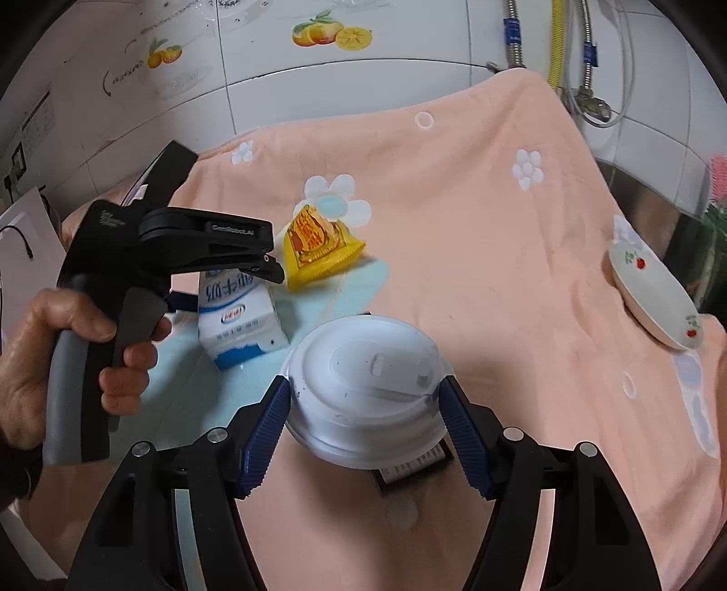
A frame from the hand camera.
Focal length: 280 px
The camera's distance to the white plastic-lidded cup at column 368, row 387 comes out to 10.9 centimeters.
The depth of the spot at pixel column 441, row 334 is 21.5 centimeters.
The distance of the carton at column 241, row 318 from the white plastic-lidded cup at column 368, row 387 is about 12.4 centimeters.
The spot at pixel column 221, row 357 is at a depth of 19.3 centimeters.
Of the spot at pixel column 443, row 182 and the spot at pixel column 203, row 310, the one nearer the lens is the spot at pixel column 203, row 310.
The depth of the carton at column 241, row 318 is 19.0 centimeters.
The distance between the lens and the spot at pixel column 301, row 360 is 12.0 centimeters.
